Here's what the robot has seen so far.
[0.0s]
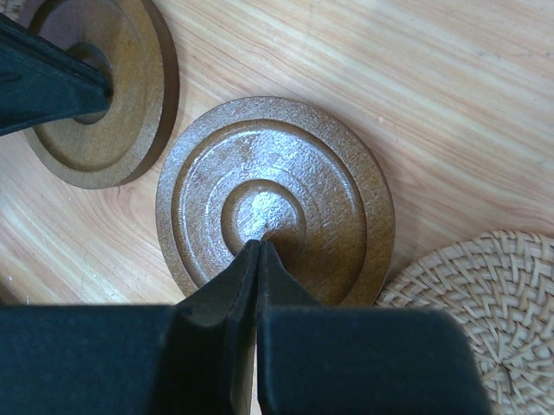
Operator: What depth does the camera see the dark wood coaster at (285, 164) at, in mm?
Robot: around 137 mm
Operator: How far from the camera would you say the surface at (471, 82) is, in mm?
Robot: around 115 mm
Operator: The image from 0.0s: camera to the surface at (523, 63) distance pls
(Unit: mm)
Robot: around 109 mm
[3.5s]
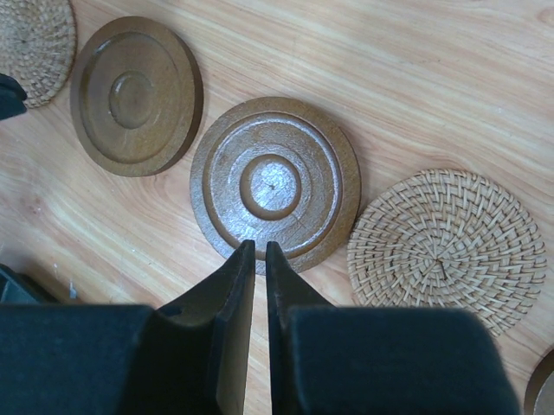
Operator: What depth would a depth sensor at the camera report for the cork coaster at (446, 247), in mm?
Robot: around 181 mm
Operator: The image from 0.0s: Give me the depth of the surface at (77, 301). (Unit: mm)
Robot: around 218 mm
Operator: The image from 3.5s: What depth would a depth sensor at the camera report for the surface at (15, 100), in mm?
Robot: around 177 mm
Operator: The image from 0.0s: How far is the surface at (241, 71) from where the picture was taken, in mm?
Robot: around 147 mm
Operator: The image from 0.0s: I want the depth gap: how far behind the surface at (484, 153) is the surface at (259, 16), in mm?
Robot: around 23 mm
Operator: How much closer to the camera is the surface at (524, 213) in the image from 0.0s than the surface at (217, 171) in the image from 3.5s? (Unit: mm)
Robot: 102 mm
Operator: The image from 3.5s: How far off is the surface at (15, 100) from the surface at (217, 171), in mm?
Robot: around 113 mm
